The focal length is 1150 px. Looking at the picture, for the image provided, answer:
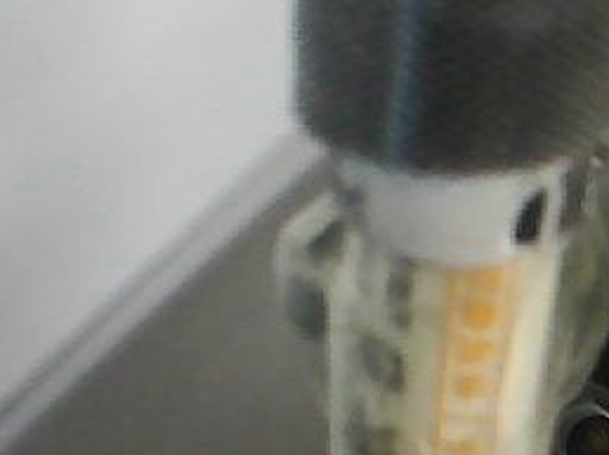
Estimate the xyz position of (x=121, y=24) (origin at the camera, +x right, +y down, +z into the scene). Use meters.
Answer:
(-0.036, -0.040, 0.238)

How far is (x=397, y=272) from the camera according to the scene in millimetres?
79

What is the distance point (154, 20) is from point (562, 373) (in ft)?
0.558

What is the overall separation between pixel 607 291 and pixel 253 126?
0.207 meters

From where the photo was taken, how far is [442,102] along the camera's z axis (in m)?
0.069

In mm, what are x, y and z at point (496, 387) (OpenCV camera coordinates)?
(14, 12, 84)

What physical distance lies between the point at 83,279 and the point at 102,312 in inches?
0.70

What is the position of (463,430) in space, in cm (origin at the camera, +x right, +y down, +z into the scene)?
(1.2, 1.5, 8.5)

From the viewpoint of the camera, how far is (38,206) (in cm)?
25.6

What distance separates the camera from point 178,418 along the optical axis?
0.934 meters

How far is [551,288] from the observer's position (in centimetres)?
8.3

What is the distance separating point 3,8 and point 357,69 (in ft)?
0.517

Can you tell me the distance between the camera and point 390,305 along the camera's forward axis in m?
0.080

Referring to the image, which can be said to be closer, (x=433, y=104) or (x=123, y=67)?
(x=433, y=104)

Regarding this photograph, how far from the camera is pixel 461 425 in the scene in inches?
3.35

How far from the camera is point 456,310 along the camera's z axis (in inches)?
3.12

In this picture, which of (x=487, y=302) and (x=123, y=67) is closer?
(x=487, y=302)

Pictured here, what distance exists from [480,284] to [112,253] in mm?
217

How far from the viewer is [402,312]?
0.080 metres

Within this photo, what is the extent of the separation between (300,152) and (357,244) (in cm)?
24.0
